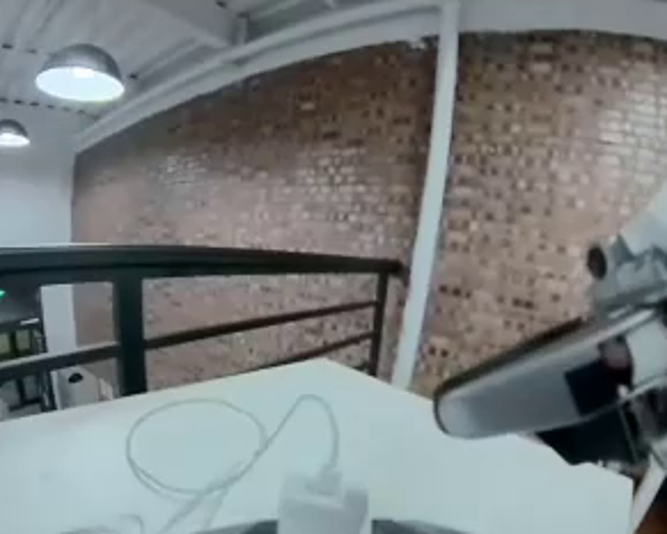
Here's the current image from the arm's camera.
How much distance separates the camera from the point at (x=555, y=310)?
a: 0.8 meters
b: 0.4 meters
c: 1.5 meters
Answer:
c
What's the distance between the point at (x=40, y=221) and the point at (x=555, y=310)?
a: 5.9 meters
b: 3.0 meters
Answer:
a
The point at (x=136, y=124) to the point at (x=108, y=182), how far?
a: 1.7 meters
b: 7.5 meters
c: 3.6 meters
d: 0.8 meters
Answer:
d
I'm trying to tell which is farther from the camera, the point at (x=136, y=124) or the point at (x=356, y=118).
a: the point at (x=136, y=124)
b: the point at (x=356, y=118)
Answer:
a
